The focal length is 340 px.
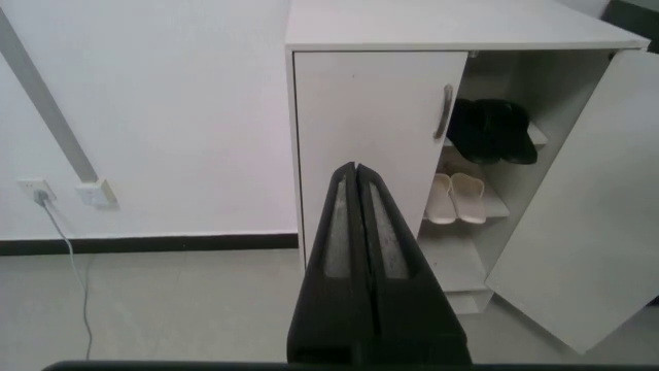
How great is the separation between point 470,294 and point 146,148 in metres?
1.057

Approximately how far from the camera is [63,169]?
956 mm

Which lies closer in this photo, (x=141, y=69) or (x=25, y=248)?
(x=141, y=69)

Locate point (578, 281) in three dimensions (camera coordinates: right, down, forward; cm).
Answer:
(55.0, 20.3, 74.1)

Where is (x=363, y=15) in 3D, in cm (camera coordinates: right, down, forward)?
(5.9, -28.9, 56.2)

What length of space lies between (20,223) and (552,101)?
1.539 m

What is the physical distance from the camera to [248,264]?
1.160 m

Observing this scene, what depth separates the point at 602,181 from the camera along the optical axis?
62.2 centimetres

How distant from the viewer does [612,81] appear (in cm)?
54.7

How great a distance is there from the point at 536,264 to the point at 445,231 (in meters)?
0.315

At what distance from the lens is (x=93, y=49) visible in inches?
29.53

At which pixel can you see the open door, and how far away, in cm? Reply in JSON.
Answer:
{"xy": [577, 206], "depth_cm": 67.5}

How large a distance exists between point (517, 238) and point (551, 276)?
111 mm

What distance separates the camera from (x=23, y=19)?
0.707 meters

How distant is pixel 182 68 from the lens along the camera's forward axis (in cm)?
78.6

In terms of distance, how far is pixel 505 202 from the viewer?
2.875ft

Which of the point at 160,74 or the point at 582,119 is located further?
the point at 160,74

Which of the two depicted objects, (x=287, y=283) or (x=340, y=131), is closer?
(x=340, y=131)
